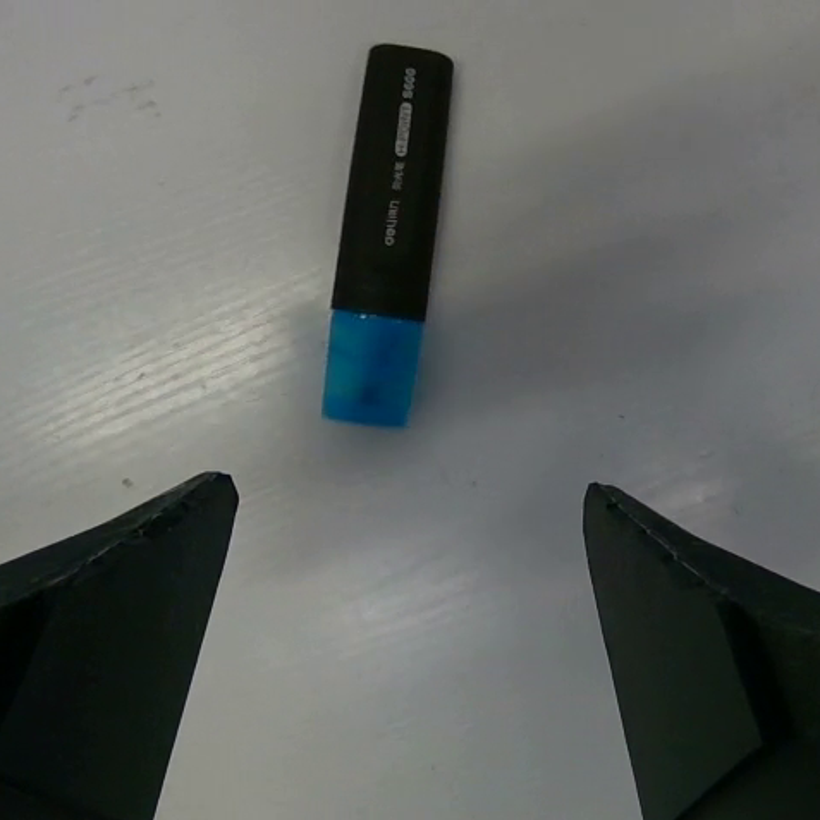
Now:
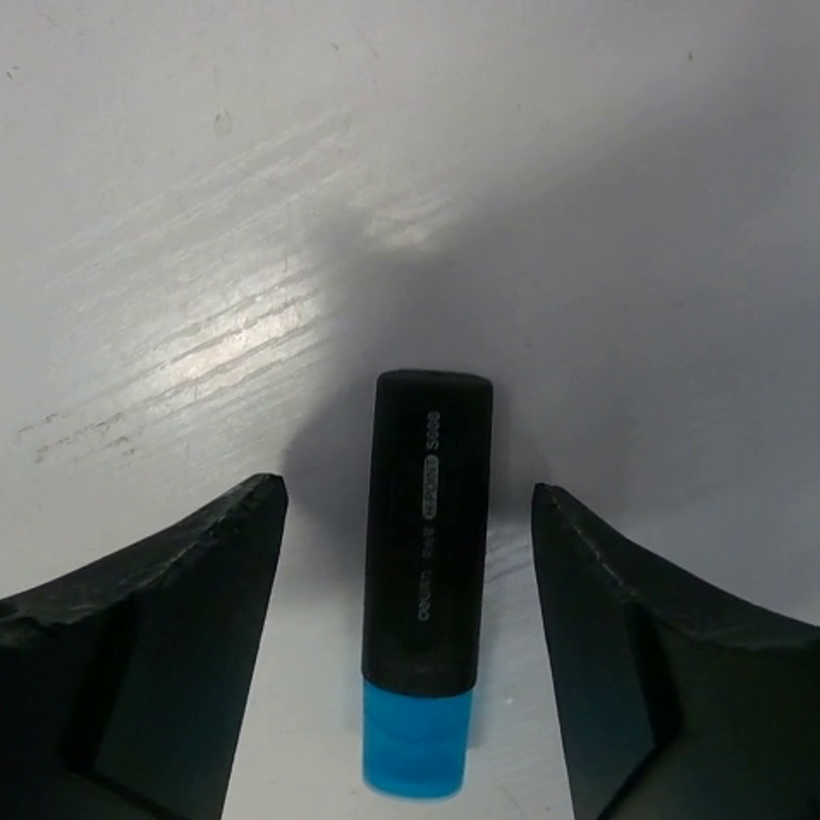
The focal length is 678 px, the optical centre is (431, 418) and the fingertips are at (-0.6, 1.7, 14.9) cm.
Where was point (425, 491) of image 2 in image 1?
[398, 132]
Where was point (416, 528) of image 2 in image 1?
[390, 163]
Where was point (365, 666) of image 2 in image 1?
[334, 296]
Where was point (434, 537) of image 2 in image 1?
[403, 172]
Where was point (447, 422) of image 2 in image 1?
[421, 80]
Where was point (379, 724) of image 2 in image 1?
[340, 352]
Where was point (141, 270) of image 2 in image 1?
out of view
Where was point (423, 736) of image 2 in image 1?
[377, 360]
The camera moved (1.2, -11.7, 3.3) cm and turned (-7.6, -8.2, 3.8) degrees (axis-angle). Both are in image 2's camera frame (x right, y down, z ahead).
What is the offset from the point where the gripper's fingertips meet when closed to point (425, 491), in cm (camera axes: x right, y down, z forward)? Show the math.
Match in image 1: (398, 132)
Lens distortion: small
With the camera's turn undone = (398, 132) rotated by (7.6, 8.2, -3.8) degrees = (473, 18)
Shift in y = 18 - 491 = -473 px
Pixels from centre = 18 - 418 = -400 px
Depth = (focal length · move down - pixels from centre · move ahead) / shift = (678 · (-11.7) - (-400) · 3.3) / (-473) = (-7932.6 - (-1320)) / (-473) = -6612.6 / (-473) = 14.0 cm
Right of the camera = (x - centre x) · depth / focal length = (425 - 431) · 14.0 / 678 = -0.1 cm
Down from the camera = (y - centre y) · depth / focal length = (491 - 418) · 14.0 / 678 = 1.5 cm
Offset = (right, down, depth) - fingertips = (-0.1, 1.5, 14.0) - (-0.6, 1.7, 14.9) = (0.5, -0.2, -0.9) cm
Is that point where the fingertips would close? yes
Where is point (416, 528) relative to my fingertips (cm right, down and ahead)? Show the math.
Match in image 1: (390, 163)
Lens distortion: small
With the camera's turn undone = (390, 163) rotated by (7.6, 8.2, -3.8) degrees = (467, 55)
Shift in y = 55 - 528 = -473 px
Pixels from centre = 55 - 418 = -363 px
Depth = (focal length · move down - pixels from centre · move ahead) / shift = (678 · (-11.7) - (-363) · 3.3) / (-473) = (-7932.6 - (-1197.9)) / (-473) = -6734.7 / (-473) = 14.2 cm
Right of the camera = (x - centre x) · depth / focal length = (416 - 431) · 14.2 / 678 = -0.3 cm
Down from the camera = (y - centre y) · depth / focal length = (528 - 418) · 14.2 / 678 = 2.3 cm
Offset = (right, down, depth) - fingertips = (-0.3, 2.3, 14.2) - (-0.6, 1.7, 14.9) = (0.3, 0.6, -0.7) cm
Is that point where the fingertips would close? yes
